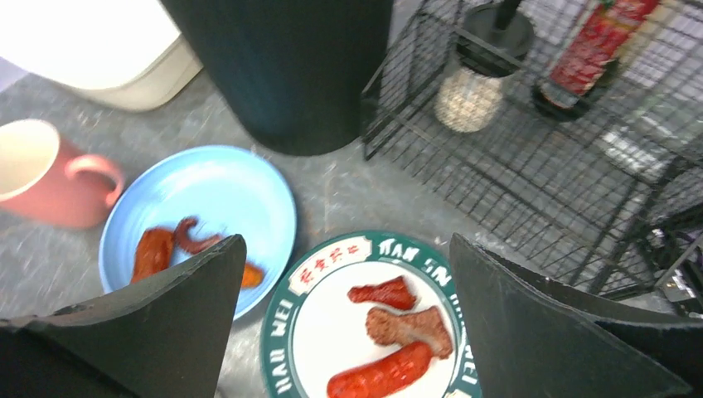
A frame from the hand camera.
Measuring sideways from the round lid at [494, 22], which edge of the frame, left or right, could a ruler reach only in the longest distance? left
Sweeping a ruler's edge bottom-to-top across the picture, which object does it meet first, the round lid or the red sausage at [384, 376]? the red sausage
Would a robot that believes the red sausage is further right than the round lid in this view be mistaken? yes
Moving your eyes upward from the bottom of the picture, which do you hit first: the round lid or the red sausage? the red sausage
